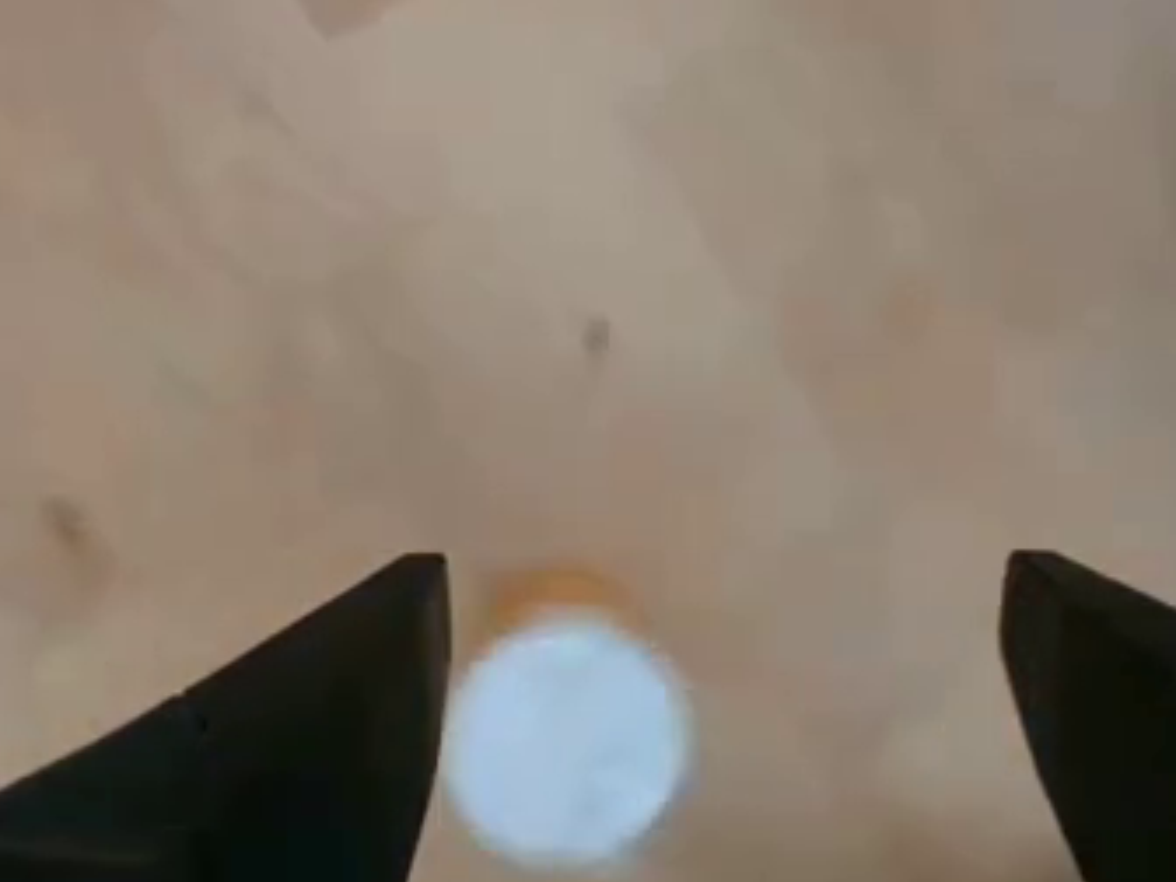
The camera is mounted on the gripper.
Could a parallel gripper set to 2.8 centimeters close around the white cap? no
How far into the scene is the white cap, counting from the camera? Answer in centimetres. 21.0 centimeters
